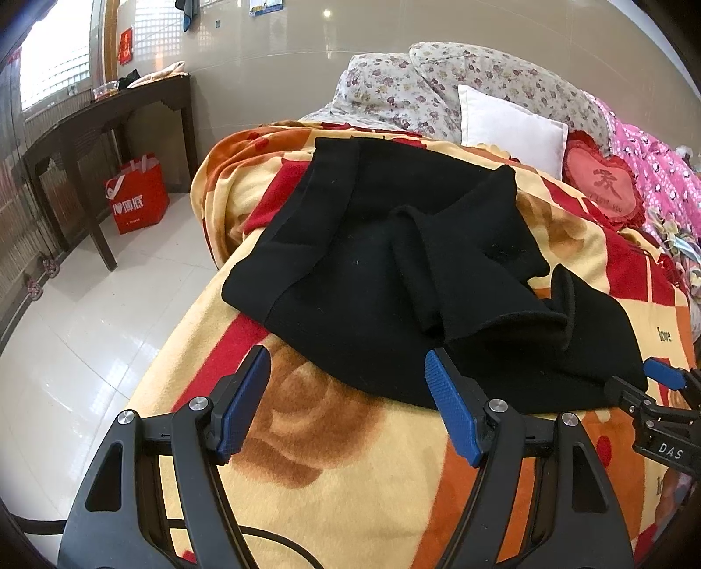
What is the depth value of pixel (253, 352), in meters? 0.106 m
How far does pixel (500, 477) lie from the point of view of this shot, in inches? 1.8 in
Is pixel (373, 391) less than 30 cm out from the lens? yes
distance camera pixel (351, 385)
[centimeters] 16.8 cm
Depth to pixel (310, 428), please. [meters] 0.154 m
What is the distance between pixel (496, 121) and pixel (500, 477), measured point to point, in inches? 34.1 in
